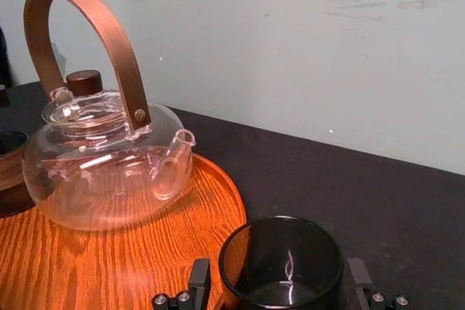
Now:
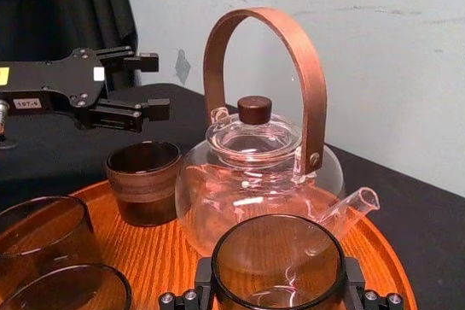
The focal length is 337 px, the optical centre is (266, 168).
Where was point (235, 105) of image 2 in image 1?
hidden
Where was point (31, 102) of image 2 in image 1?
out of view
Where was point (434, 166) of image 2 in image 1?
[286, 118]
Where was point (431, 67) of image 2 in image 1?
[264, 30]
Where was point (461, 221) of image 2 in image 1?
[304, 158]
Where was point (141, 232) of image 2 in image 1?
[0, 222]
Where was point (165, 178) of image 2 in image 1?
[12, 163]
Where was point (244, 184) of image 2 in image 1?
[81, 149]
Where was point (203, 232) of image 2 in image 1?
[54, 203]
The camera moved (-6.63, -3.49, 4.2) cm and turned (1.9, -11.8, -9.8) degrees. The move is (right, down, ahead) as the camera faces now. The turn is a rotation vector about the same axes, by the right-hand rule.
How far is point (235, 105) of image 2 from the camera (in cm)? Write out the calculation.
In image 1: hidden, so can't triangulate
Estimated depth ~ 62.9 cm
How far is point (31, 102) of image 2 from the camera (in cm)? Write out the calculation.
In image 1: out of view, so can't triangulate
Estimated depth ~ 27.1 cm
